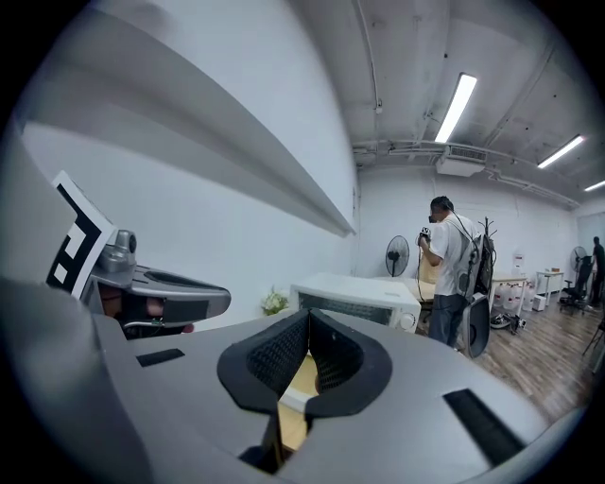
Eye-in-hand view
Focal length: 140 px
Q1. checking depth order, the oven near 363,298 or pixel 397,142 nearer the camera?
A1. the oven near 363,298

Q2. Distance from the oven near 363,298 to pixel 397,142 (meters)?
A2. ~3.036 m

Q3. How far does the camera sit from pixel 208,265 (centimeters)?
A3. ~38.0 cm

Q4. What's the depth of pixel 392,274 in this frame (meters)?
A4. ~2.521 m

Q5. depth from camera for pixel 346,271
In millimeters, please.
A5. ~2732 mm

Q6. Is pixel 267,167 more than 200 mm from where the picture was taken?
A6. yep

